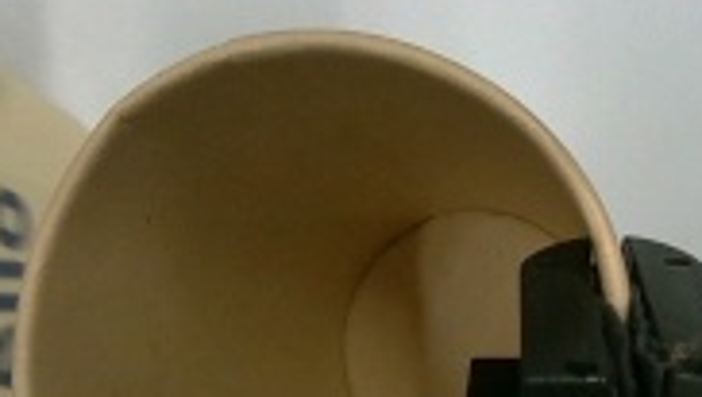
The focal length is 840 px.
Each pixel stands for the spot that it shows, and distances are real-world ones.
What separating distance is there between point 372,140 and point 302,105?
23 millimetres

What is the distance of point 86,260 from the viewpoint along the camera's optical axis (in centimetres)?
11.2

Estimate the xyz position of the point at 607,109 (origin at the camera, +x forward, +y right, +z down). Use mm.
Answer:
(236, 74, -26)

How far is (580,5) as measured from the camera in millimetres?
245

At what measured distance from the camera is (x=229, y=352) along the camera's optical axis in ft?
0.515

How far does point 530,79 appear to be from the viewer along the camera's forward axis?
24.4 centimetres

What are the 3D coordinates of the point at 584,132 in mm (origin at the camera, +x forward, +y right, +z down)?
(237, 67, -19)

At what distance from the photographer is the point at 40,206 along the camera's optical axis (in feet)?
0.767

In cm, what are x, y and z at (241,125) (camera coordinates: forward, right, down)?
(11.8, -1.4, -0.9)

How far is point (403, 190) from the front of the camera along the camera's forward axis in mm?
168

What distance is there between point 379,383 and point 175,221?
75mm

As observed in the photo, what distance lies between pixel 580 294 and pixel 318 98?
0.143 feet

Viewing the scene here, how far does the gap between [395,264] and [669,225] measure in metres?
0.088

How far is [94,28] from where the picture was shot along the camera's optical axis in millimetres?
284

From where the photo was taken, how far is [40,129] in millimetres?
243

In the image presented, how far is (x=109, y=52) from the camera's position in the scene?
281 millimetres
